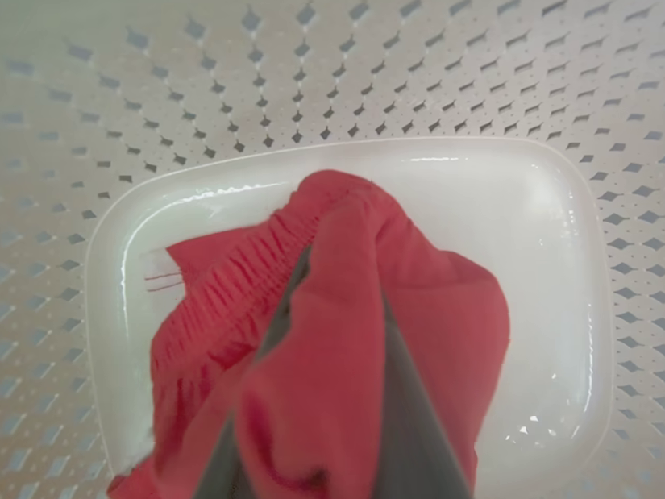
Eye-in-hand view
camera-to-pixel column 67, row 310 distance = 15.7 cm
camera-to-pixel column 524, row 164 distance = 20.0 cm
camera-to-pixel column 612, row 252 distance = 20.3 cm
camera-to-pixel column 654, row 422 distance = 19.2 cm
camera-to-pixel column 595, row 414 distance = 21.5 cm
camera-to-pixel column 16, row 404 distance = 13.1 cm
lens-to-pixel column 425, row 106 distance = 15.6 cm
